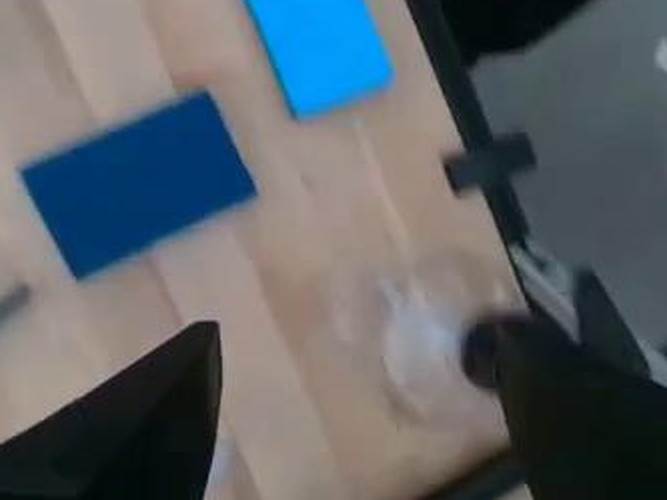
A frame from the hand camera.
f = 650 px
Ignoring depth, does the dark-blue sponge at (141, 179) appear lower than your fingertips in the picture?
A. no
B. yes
A
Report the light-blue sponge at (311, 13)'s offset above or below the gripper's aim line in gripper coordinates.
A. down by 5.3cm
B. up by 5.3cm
B
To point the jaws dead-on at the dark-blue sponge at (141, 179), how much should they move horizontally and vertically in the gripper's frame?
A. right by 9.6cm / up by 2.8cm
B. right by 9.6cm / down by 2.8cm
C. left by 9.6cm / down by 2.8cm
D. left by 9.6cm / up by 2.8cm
C
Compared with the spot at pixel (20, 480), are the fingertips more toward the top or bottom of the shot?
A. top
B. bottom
A
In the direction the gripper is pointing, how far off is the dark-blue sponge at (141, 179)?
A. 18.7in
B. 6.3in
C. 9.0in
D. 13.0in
C
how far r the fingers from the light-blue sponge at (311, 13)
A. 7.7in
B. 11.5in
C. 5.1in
B
